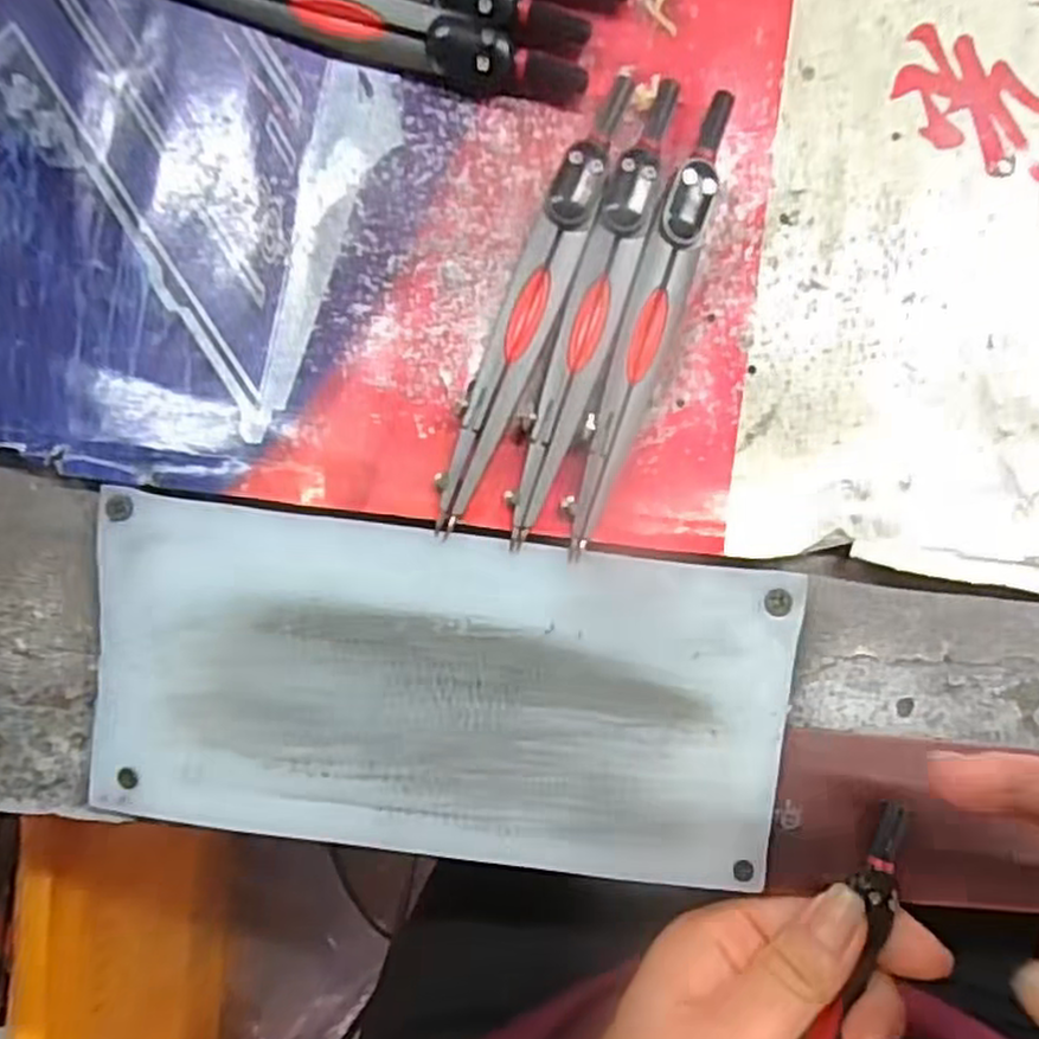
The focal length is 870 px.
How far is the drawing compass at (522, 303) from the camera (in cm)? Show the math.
Endpoints: (622, 74), (443, 535)
Actual size ≈ 13.7 cm
Size in the image = sqrt((622 - 443)^2 + (535 - 74)^2) = 495 px
Distance = focal length * actual size / size in the image = 870 * 13.7 / 495 = 24.1 cm
